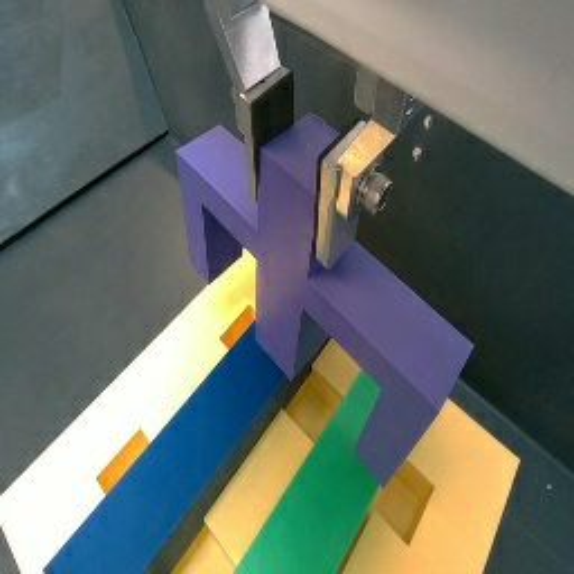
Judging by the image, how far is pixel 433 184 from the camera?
0.274 m

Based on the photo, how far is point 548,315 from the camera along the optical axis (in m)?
0.248

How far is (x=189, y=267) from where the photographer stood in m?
0.365

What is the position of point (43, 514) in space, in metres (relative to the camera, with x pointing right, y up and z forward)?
(-0.138, -0.100, 0.202)

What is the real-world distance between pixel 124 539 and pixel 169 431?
4.4 cm

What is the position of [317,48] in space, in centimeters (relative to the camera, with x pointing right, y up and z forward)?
(3.1, 15.2, 29.5)

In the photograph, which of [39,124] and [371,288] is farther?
[39,124]

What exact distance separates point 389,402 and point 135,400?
17.2 centimetres

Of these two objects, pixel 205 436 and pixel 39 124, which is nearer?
pixel 205 436

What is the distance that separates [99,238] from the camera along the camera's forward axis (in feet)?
1.262

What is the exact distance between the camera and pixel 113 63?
44.3 centimetres

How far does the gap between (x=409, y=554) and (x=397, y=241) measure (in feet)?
0.609

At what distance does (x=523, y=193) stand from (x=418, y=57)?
21.7cm

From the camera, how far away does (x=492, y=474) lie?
8.48 inches

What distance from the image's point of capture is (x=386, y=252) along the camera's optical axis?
12.55 inches

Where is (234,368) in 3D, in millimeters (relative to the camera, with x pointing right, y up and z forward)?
(-29, -38, 218)

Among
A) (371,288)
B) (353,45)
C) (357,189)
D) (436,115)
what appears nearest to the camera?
(353,45)

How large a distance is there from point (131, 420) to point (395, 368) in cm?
17.8

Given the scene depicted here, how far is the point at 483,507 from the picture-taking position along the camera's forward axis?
20.6 centimetres

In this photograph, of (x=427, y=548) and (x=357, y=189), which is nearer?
(x=357, y=189)

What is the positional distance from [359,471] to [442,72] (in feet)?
0.538

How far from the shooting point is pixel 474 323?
28.5 centimetres

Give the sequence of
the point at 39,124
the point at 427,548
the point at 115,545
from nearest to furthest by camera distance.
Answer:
the point at 115,545 → the point at 427,548 → the point at 39,124
